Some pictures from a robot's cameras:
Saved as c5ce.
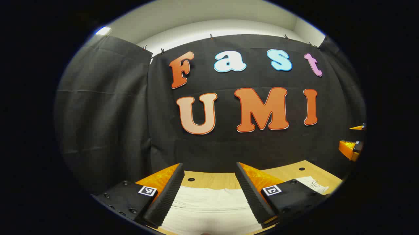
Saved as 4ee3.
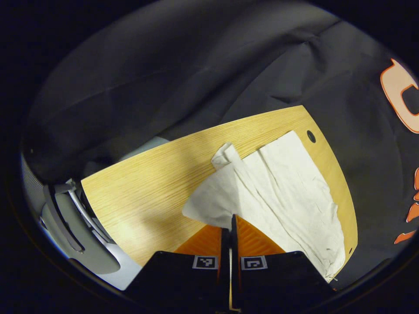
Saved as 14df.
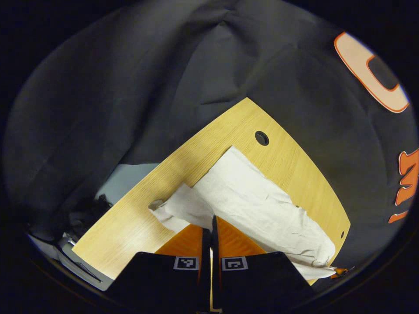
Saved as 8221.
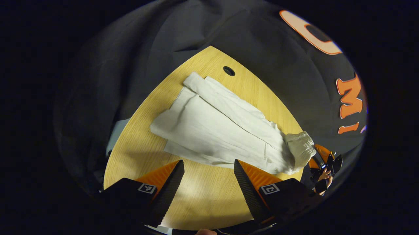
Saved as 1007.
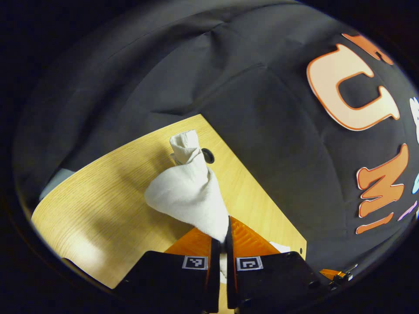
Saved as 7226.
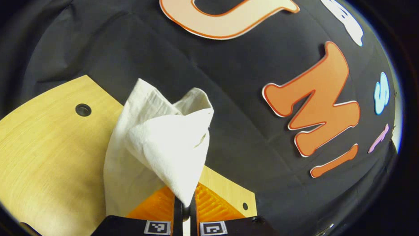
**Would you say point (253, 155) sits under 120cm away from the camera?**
yes

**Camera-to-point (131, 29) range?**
32.9cm

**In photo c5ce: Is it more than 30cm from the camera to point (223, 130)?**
yes

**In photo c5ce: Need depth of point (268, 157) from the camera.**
63.0cm

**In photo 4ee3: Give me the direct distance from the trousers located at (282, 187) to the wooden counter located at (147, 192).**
27.9cm

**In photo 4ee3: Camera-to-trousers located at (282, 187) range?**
28.3cm

